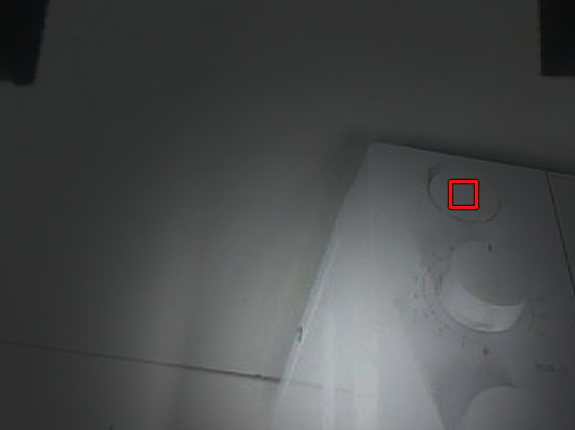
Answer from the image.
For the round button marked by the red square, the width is 0.034 metres.
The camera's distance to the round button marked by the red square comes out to 0.410 metres.
